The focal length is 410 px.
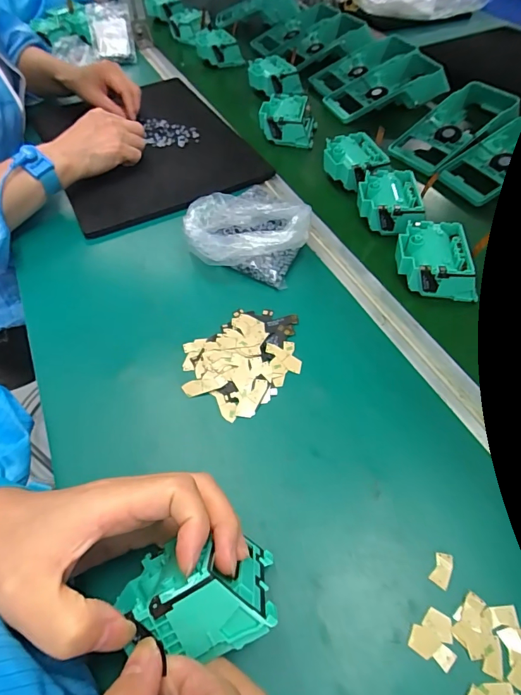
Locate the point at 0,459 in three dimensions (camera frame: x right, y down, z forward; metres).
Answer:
(-0.186, 0.080, 0.290)

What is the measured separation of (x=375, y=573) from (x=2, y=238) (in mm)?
451

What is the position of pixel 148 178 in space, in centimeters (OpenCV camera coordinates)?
(-14.6, -22.1, 53.1)

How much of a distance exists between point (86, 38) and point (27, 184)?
1.942 ft

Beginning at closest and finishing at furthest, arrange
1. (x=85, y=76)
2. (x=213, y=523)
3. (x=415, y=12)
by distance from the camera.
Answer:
(x=213, y=523)
(x=85, y=76)
(x=415, y=12)

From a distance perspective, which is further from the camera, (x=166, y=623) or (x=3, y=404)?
(x=3, y=404)

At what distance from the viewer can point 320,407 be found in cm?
33.1

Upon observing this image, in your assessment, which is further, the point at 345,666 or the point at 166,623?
the point at 345,666

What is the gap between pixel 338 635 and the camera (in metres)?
0.24

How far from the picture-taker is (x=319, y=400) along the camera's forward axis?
1.098 ft

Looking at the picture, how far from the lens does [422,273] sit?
38.9 centimetres

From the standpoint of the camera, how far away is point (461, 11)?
0.95m

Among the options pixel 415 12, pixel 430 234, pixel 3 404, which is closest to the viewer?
pixel 3 404

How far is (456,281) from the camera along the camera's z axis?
1.268 feet

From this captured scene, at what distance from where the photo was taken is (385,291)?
0.41 meters

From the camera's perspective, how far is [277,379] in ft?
1.14

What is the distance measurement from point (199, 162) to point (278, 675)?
0.56 m

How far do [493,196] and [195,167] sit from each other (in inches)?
15.12

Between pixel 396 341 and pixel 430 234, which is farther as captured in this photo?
pixel 430 234

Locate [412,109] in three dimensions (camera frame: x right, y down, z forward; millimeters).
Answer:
(251, -391, 668)

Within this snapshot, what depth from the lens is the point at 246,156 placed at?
1.859 feet

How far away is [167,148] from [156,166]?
45 millimetres

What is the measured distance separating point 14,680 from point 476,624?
24.4cm
